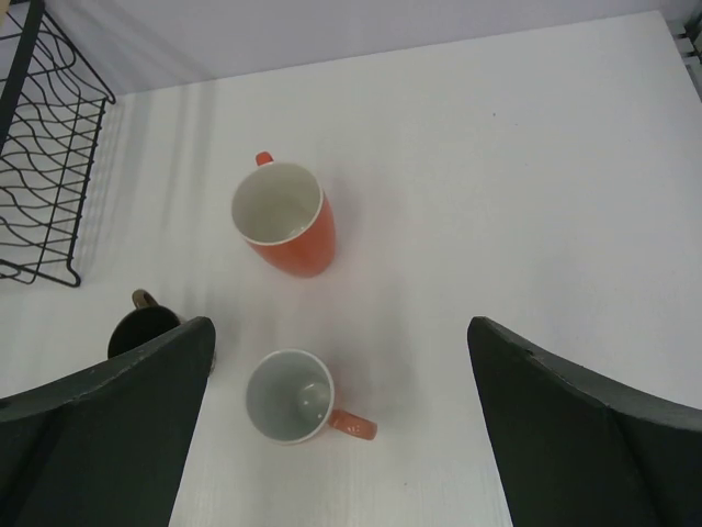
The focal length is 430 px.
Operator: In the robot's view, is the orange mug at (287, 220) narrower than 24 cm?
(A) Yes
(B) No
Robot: A
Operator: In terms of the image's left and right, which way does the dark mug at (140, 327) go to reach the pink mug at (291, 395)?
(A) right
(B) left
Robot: A
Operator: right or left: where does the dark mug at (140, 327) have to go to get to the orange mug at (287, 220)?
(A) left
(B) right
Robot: B
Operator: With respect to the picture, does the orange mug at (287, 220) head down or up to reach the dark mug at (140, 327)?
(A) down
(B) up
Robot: A
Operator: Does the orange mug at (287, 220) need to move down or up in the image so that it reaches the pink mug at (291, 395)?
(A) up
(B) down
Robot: B
